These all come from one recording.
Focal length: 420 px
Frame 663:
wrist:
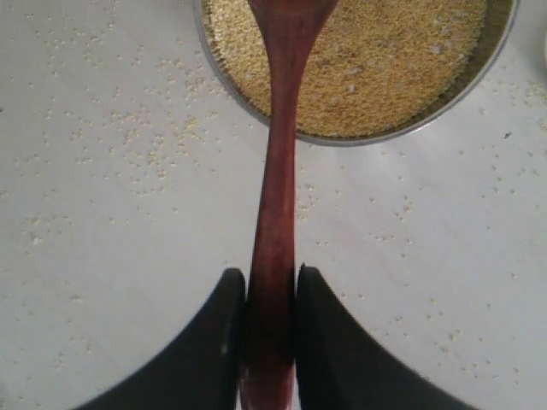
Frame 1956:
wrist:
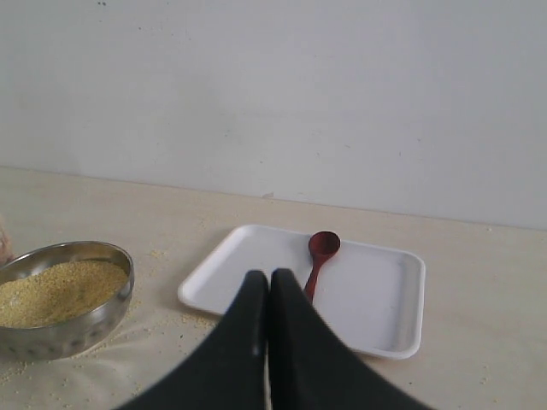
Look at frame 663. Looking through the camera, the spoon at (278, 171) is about 0.11 metres away.
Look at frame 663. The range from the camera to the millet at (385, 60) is 0.21 metres.
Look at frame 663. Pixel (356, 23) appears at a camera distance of 0.21 metres.
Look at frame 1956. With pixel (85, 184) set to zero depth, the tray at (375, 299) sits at -0.33 metres.
